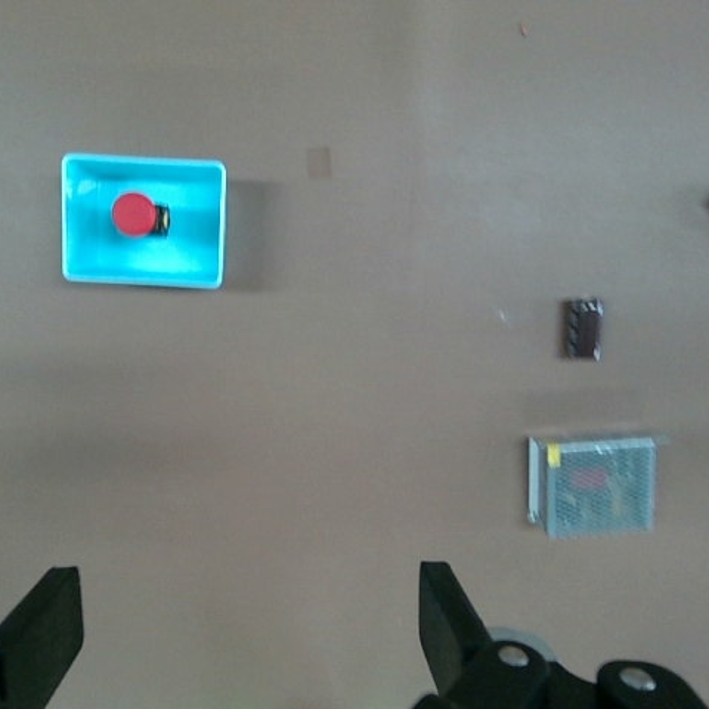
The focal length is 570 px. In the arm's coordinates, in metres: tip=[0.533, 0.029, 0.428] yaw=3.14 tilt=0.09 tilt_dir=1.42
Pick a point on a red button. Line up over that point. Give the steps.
Red button: at (132, 213)
Where the gripper would land: (285, 345)
Error right in the picture ≈ -0.131 m
Error up in the picture ≈ 0.131 m
Picture right, in the arm's axes = (cos(yaw), sin(yaw)) = (cos(3.14), sin(3.14)) = (-1.000, 0.002)
Picture up, in the arm's axes = (-sin(yaw), cos(yaw)) = (-0.002, -1.000)
Move = error right × picture right + error up × picture up = -0.131 × (-1.000, 0.002) + 0.131 × (-0.002, -1.000) = (0.131, -0.131) m
Target = tip + move = (0.533, 0.029) + (0.131, -0.131) = (0.664, -0.102) m
Length of the move = √(0.131² + (-0.131)²) = 0.185 m
Lined up to begin with (within 0.02 m)? 0.185 ≥ 0.02, so no
